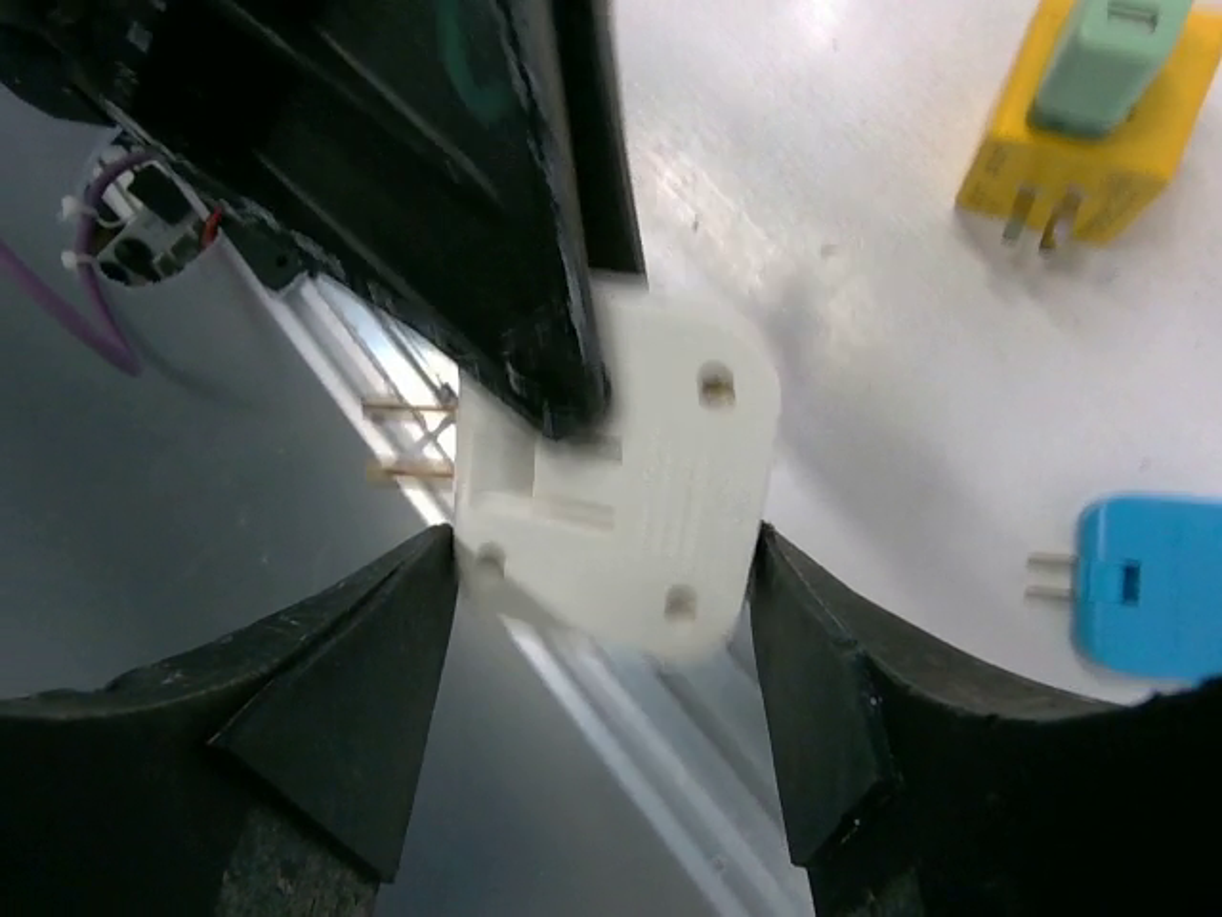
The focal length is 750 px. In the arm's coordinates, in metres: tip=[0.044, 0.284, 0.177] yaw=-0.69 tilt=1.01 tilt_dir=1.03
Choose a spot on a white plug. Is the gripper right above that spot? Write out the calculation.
White plug: pixel (650, 459)
Where the gripper would land: (599, 548)
Gap right in the image ≈ 0.014 m
Gap up in the image ≈ 0.016 m
Image right, in the arm's axes = (cos(yaw), sin(yaw)) = (cos(-0.69), sin(-0.69)) = (0.771, -0.637)
Image up, in the arm's axes = (-sin(yaw), cos(yaw)) = (0.637, 0.771)
Move = gap right * image right + gap up * image up = 0.014 * (0.771, -0.637) + 0.016 * (0.637, 0.771) = (0.021, 0.003) m
Target = tip + move = (0.044, 0.284) + (0.021, 0.003) = (0.065, 0.287) m
Distance to move = sqrt(0.021^2 + 0.003^2) = 0.021 m
Lined up (within 0.02 m)? 0.021 >= 0.02, so no
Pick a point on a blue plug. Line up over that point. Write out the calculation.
Blue plug: pixel (1156, 612)
Where the gripper would land: (599, 548)
Gap right in the image ≈ 0.158 m
Gap up in the image ≈ -0.024 m
Image right, in the arm's axes = (cos(yaw), sin(yaw)) = (cos(-0.69), sin(-0.69)) = (0.771, -0.637)
Image up, in the arm's axes = (-sin(yaw), cos(yaw)) = (0.637, 0.771)
Move = gap right * image right + gap up * image up = 0.158 * (0.771, -0.637) + (-0.024) * (0.637, 0.771) = (0.107, -0.119) m
Target = tip + move = (0.044, 0.284) + (0.107, -0.119) = (0.151, 0.165) m
Distance to move = sqrt(0.107^2 + (-0.119)^2) = 0.160 m
Lined up before the move (within 0.02 m)? 0.160 >= 0.02, so no
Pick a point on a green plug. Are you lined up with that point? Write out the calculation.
Green plug: pixel (1127, 67)
Where the gripper would land: (599, 548)
Gap right in the image ≈ 0.130 m
Gap up in the image ≈ 0.132 m
Image right, in the arm's axes = (cos(yaw), sin(yaw)) = (cos(-0.69), sin(-0.69)) = (0.771, -0.637)
Image up, in the arm's axes = (-sin(yaw), cos(yaw)) = (0.637, 0.771)
Move = gap right * image right + gap up * image up = 0.130 * (0.771, -0.637) + 0.132 * (0.637, 0.771) = (0.184, 0.019) m
Target = tip + move = (0.044, 0.284) + (0.184, 0.019) = (0.228, 0.303) m
Distance to move = sqrt(0.184^2 + 0.019^2) = 0.185 m
Lined up (within 0.02 m)? 0.185 >= 0.02, so no
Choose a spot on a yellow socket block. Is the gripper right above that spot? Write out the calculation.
Yellow socket block: pixel (1070, 182)
Where the gripper would land: (599, 548)
Gap right in the image ≈ 0.131 m
Gap up in the image ≈ 0.125 m
Image right, in the arm's axes = (cos(yaw), sin(yaw)) = (cos(-0.69), sin(-0.69)) = (0.771, -0.637)
Image up, in the arm's axes = (-sin(yaw), cos(yaw)) = (0.637, 0.771)
Move = gap right * image right + gap up * image up = 0.131 * (0.771, -0.637) + 0.125 * (0.637, 0.771) = (0.181, 0.013) m
Target = tip + move = (0.044, 0.284) + (0.181, 0.013) = (0.225, 0.297) m
Distance to move = sqrt(0.181^2 + 0.013^2) = 0.181 m
Lined up (within 0.02 m)? 0.181 >= 0.02, so no
